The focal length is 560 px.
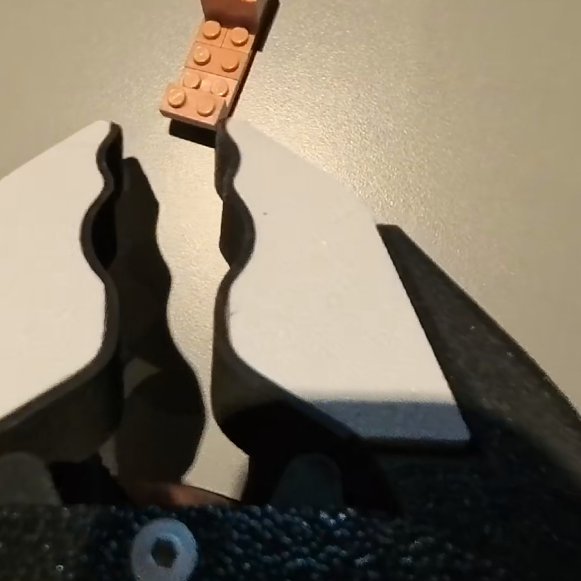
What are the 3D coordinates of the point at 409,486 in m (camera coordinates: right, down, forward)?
(0.011, 0.019, 0.067)

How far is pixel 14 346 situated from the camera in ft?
0.227

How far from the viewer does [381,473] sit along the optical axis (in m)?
0.068

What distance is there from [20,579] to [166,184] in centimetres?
11.1

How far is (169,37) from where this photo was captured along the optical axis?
0.149 m

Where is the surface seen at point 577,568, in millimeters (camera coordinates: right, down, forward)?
(25, 24, 65)

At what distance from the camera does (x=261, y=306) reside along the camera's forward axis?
8.1cm

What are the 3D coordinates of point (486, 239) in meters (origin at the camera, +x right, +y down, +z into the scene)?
(0.045, -0.015, 0.147)

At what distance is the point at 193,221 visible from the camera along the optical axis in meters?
0.146

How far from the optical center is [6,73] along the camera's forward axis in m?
0.147

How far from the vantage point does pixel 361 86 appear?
14.9 cm

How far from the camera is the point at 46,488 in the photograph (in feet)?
0.191

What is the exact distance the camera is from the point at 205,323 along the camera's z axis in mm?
144
